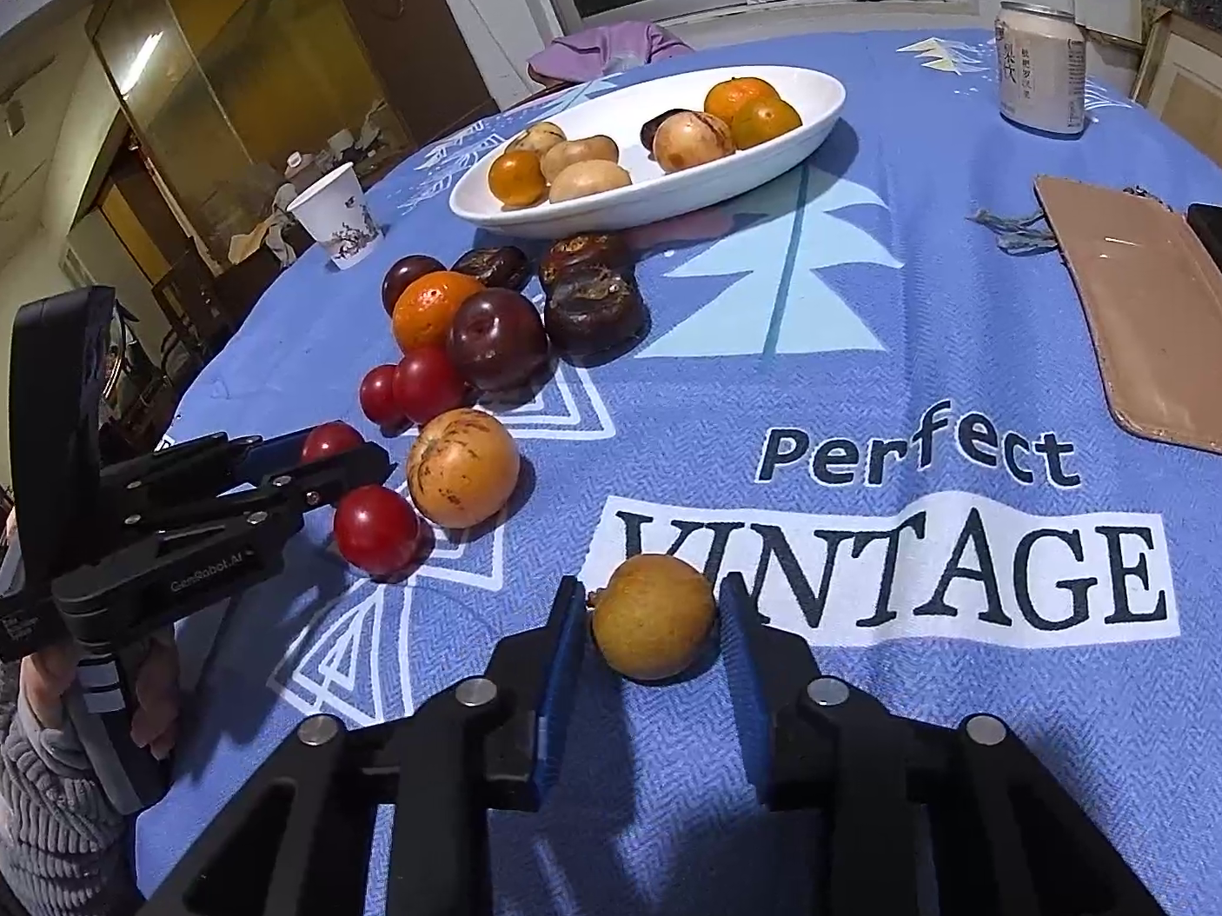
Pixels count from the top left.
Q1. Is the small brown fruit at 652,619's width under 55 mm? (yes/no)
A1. Yes

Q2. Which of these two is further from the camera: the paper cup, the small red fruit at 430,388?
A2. The paper cup

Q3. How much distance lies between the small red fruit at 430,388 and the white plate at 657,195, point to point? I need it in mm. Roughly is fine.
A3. 125 mm

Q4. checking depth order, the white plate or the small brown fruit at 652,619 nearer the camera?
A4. The small brown fruit

